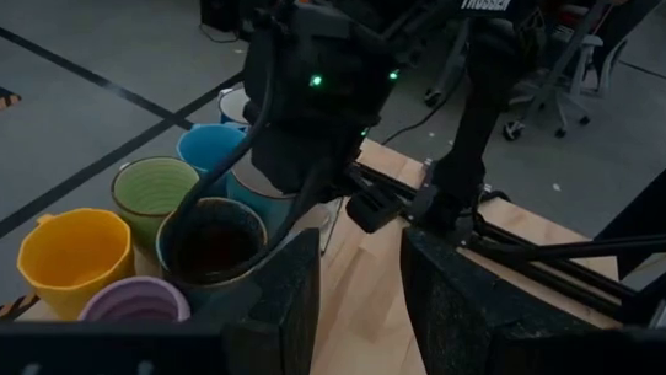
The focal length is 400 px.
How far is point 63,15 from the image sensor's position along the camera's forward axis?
2718mm

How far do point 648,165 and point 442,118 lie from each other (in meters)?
1.487

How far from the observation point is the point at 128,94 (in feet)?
7.390

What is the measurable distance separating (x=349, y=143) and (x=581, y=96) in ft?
11.800

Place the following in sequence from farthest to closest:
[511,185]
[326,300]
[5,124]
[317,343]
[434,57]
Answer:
[434,57] → [511,185] → [5,124] → [326,300] → [317,343]

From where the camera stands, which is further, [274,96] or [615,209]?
[615,209]

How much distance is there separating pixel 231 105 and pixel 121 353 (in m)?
0.521

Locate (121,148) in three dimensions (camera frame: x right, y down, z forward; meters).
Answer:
(-1.045, -0.194, 1.943)

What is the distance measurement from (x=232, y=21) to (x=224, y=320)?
3224mm

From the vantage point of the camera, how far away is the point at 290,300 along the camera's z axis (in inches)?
2.62

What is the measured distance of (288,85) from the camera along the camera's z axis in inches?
10.38

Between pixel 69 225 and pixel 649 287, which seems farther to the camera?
pixel 649 287

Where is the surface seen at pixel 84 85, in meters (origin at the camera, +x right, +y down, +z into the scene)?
(-1.417, -0.581, 2.229)

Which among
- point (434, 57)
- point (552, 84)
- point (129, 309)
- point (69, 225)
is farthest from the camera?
point (434, 57)

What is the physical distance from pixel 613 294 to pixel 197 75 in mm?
2426

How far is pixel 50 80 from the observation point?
220.8 centimetres

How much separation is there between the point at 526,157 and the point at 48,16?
333.8 centimetres

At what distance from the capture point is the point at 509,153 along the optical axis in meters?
2.535

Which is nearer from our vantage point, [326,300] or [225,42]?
[326,300]

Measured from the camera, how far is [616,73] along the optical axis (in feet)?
12.541

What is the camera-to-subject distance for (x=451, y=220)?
747 millimetres

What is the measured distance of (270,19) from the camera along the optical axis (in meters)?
0.257

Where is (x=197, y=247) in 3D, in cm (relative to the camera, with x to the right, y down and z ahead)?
(-14.4, 6.4, 42.2)
